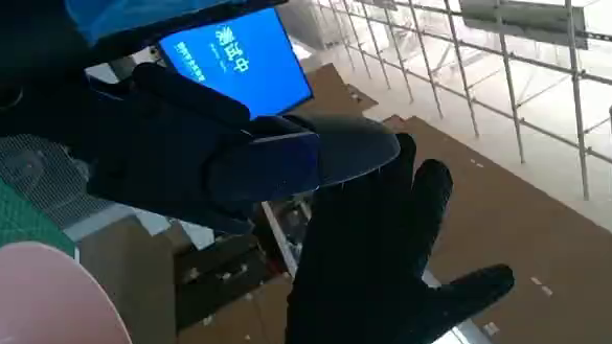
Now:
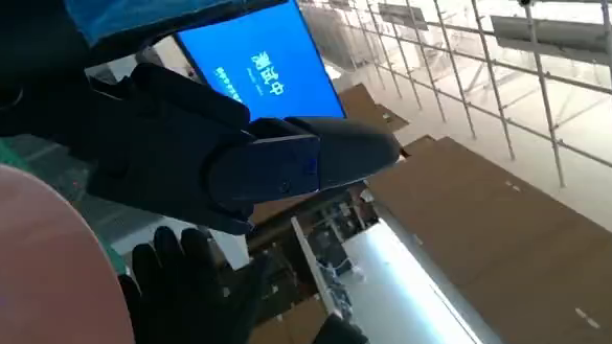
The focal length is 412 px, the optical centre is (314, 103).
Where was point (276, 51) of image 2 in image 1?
[242, 30]
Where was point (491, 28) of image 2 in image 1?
[458, 9]
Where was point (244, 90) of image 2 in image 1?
[207, 66]
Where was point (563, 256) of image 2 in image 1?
[522, 229]
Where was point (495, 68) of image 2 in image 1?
[462, 48]
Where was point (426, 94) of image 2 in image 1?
[394, 74]
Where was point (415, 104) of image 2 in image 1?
[384, 84]
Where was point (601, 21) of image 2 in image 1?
[562, 2]
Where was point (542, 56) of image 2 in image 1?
[507, 37]
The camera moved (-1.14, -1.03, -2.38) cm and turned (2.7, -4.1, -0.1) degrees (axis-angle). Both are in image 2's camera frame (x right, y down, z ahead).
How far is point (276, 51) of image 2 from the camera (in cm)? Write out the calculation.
In image 1: (242, 30)
Lens distortion: small
Without the rotation = (242, 30) rotated by (-2.7, 4.1, 0.1) degrees = (273, 50)
Shift in x = 273 − 276 = -3 px, too small to triangulate
Depth by eye ≈ 111.2 cm
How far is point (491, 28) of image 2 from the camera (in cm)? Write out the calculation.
In image 1: (458, 9)
Lens distortion: small
Without the rotation = (458, 9) rotated by (-2.7, 4.1, 0.1) degrees = (491, 27)
Shift in y = 27 − 28 = -1 px, too small to triangulate
Depth by eye ≈ 386.1 cm
